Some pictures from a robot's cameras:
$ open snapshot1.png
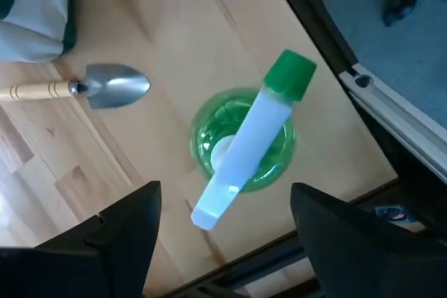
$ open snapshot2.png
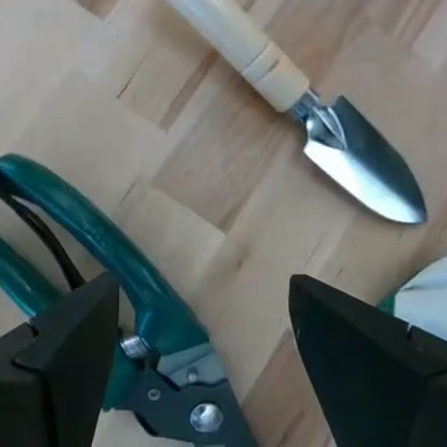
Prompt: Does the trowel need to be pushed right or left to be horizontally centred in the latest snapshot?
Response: left

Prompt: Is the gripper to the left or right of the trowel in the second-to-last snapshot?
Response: right

